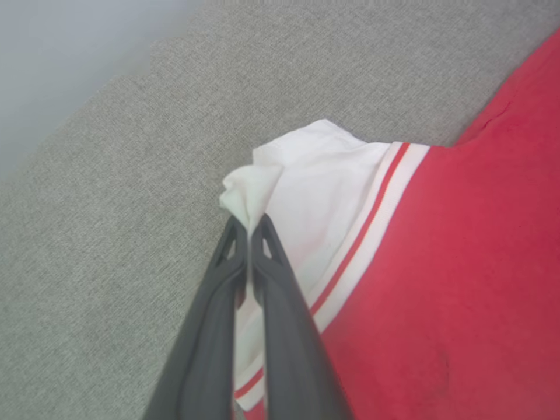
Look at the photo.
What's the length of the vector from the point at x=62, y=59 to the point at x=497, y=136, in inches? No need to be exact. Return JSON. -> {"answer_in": 16}
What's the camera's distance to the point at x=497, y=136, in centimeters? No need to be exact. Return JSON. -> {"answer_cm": 18}
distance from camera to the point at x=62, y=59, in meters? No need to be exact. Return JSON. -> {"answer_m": 0.28}
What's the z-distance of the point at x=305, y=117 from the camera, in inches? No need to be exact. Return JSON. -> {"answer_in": 7}
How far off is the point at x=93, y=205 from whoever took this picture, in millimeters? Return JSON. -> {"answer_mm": 184}
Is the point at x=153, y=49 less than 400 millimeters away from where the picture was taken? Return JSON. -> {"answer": true}
